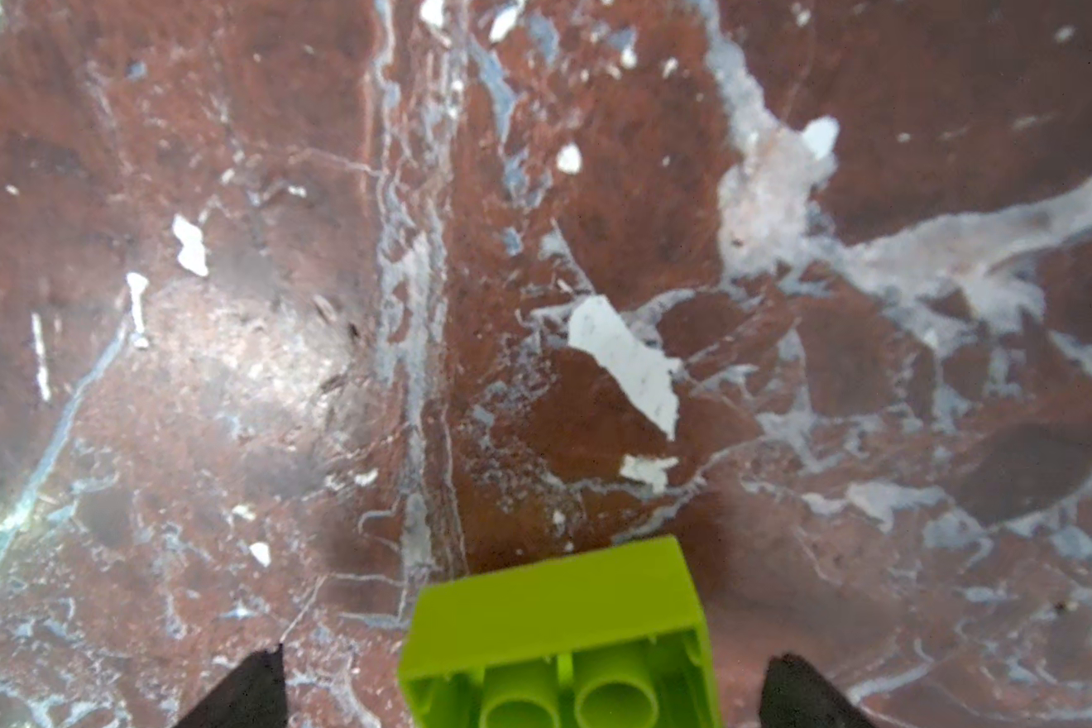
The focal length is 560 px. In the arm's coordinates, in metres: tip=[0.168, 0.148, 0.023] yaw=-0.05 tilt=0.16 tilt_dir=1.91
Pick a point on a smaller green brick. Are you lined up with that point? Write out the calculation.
Smaller green brick: at (555, 668)
Going straight down, the gripper lands at: (509, 680)
Offset right in the image ~ 0.008 m
Offset up in the image ~ 0.003 m
Image right, in the arm's axes = (cos(yaw), sin(yaw)) = (cos(-0.05), sin(-0.05)) = (0.999, -0.050)
Image up, in the arm's axes = (-sin(yaw), cos(yaw)) = (0.050, 0.999)
Move = offset right * image right + offset up * image up = 0.008 * (0.999, -0.050) + 0.003 * (0.050, 0.999) = (0.008, 0.003) m
New position = tip + move = (0.168, 0.148) + (0.008, 0.003) = (0.176, 0.151) m
Length of the move = sqrt(0.008**2 + 0.003**2) = 0.009 m
Lined up (within 0.02 m)? 0.009 < 0.02, so yes
